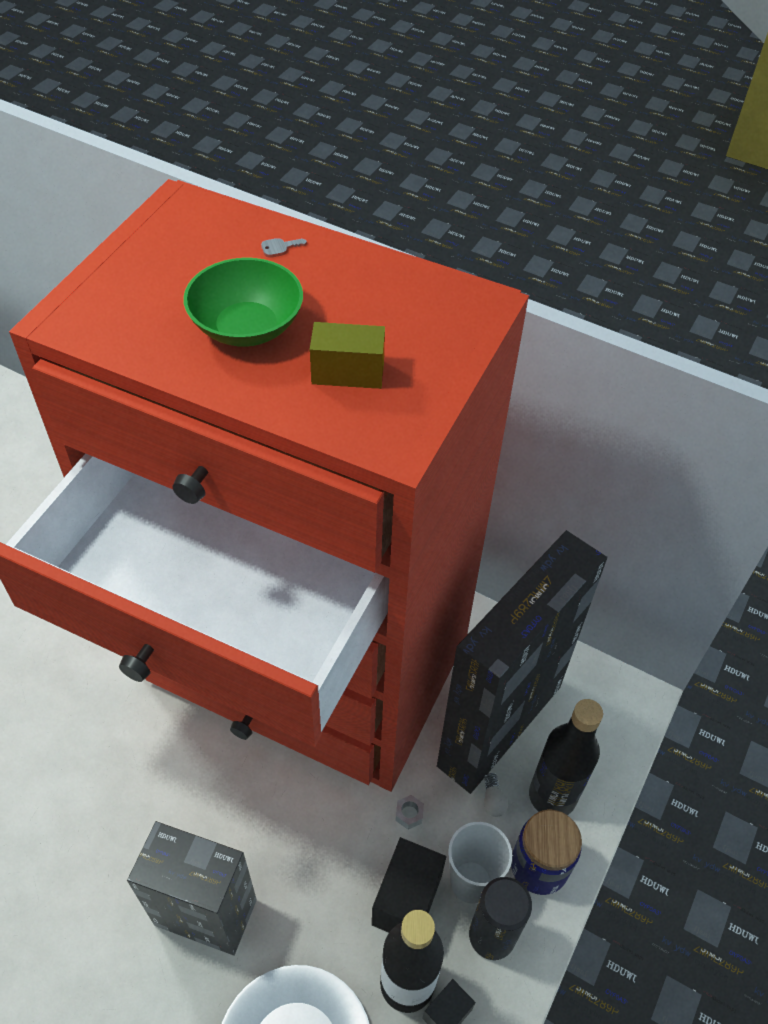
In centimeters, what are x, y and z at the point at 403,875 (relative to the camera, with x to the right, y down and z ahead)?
(2.1, 39.7, 107.3)

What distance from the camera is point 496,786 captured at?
1191 millimetres

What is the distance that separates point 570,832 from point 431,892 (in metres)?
0.17

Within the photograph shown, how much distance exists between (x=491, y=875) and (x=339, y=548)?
0.53 metres

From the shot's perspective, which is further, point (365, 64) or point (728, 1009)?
point (365, 64)

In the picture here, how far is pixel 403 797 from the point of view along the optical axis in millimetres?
1204

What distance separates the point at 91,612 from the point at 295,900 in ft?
1.57

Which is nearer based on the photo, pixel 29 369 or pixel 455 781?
pixel 29 369

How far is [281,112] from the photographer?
375.5 cm

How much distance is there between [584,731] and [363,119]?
322.3 centimetres

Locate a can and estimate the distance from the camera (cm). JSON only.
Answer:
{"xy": [500, 918], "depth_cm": 99.3}

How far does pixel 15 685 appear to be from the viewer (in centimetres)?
128.2

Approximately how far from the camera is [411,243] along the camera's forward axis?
3.30 metres

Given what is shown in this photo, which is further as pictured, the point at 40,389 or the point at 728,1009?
the point at 728,1009

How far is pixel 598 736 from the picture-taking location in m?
1.26

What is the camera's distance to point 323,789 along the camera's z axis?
1.21m

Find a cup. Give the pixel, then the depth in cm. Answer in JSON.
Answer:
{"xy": [477, 859], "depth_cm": 114.6}

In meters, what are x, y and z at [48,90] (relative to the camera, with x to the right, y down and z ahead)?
(-1.299, -1.633, 3.809)

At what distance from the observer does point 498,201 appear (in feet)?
11.32
